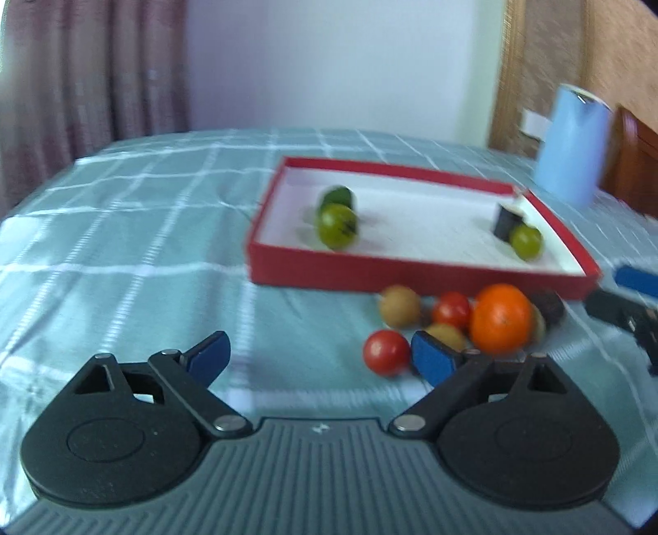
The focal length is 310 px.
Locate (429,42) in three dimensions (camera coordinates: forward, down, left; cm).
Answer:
(85.5, -78.9, -39.1)

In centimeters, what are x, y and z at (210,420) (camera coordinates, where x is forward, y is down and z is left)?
(6.1, 3.7, 2.5)

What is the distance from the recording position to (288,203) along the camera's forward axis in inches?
12.28

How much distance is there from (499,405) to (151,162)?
505 millimetres

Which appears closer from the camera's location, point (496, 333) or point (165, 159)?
point (496, 333)

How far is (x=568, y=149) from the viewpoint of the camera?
417 mm

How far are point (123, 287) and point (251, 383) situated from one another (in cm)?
12.8

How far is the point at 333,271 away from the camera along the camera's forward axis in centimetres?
19.7

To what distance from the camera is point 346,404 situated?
0.142 m

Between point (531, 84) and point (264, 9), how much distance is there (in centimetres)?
102.2

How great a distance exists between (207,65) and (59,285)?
1188 mm

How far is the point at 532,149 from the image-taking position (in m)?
0.899

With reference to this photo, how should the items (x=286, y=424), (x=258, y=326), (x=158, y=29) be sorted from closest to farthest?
(x=286, y=424)
(x=258, y=326)
(x=158, y=29)

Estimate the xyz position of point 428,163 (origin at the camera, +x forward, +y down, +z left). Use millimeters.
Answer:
(481, -164, -182)

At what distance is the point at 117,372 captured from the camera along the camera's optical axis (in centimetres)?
7.5

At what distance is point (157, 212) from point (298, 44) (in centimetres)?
100.1

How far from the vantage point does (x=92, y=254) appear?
222mm

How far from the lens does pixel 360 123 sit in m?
1.086

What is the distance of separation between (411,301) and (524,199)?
0.293m

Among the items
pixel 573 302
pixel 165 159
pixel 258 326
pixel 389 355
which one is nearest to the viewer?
pixel 389 355

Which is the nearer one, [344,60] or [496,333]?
[496,333]

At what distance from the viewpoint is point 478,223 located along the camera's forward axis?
12.32 inches

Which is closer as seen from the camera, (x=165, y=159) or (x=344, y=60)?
(x=165, y=159)
